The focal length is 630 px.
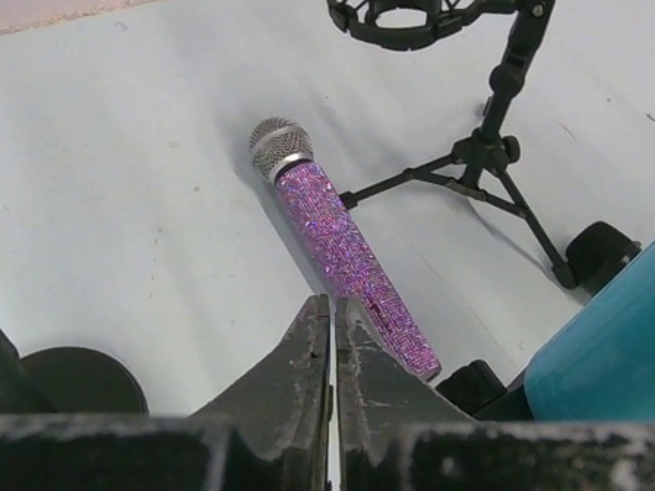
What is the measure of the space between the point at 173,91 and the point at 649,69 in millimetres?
477

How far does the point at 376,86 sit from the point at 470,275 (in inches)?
8.42

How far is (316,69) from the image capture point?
599 millimetres

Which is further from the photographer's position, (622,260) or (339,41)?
(339,41)

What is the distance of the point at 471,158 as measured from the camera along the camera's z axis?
476 millimetres

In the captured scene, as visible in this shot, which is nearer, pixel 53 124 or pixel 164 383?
pixel 164 383

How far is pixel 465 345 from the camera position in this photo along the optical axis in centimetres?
44.9

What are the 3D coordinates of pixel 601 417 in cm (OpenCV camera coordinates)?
(5.7, 3.6, 12.9)

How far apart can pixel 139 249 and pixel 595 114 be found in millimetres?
433

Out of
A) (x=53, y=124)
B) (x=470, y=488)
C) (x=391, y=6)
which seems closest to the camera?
(x=470, y=488)

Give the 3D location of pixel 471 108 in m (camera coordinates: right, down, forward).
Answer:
(0.135, -0.128, 0.583)

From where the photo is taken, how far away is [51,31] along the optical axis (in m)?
0.60

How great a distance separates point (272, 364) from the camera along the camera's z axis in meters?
0.10

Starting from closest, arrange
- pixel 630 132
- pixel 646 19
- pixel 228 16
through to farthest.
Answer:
pixel 630 132, pixel 228 16, pixel 646 19

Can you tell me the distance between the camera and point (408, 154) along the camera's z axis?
1.793ft

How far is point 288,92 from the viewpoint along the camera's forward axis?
580mm

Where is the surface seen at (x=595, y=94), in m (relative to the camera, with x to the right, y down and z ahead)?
(0.263, -0.149, 0.608)

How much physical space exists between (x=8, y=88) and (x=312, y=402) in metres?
0.57

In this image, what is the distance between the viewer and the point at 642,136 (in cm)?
57.9

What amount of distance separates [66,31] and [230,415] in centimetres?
61.9

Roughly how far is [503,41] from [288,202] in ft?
1.07

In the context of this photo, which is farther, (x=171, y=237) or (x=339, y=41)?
(x=339, y=41)

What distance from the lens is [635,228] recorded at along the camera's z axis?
518mm
